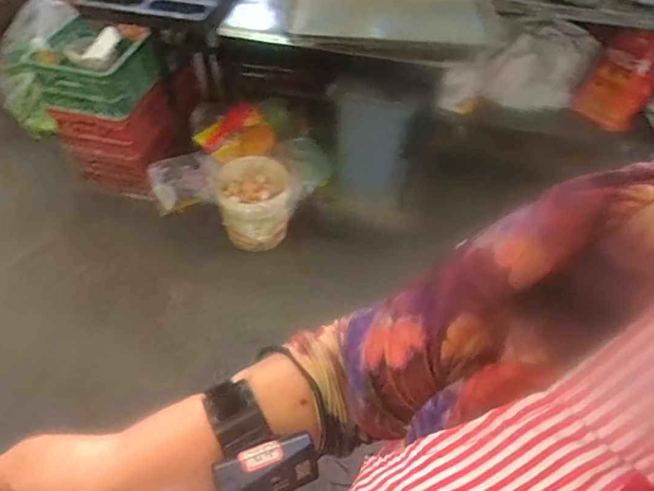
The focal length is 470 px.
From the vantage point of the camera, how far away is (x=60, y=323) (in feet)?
5.360

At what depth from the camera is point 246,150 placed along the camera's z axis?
1996 mm

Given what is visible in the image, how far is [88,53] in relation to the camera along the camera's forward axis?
69.83 inches

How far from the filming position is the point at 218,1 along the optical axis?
1452 mm

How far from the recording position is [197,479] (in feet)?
1.061

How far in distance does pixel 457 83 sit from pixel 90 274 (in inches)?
75.10

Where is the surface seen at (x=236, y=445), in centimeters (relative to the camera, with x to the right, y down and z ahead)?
(-6.4, 14.2, 33.5)

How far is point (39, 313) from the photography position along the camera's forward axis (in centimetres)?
165.5

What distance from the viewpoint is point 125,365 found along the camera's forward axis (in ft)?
5.021

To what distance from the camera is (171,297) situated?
1.632 m

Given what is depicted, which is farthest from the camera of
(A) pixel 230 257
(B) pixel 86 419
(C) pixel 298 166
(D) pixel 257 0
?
(C) pixel 298 166

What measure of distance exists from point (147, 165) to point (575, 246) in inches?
78.42

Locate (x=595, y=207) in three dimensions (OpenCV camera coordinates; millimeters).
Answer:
(111, -16, 195)

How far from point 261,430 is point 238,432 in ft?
0.055

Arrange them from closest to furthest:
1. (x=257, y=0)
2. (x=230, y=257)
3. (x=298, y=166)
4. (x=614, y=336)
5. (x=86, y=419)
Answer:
(x=614, y=336)
(x=86, y=419)
(x=257, y=0)
(x=230, y=257)
(x=298, y=166)

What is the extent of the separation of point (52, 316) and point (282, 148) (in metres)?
1.095

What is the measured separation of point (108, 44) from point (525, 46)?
1877 millimetres

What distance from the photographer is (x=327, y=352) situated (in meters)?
0.368

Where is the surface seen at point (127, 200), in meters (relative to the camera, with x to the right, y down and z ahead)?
(-0.819, -0.185, 1.929)

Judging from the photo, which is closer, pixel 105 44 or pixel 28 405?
pixel 28 405

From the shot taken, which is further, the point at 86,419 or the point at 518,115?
the point at 518,115

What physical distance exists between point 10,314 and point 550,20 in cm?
249.9

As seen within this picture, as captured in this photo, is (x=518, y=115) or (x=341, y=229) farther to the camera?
(x=518, y=115)
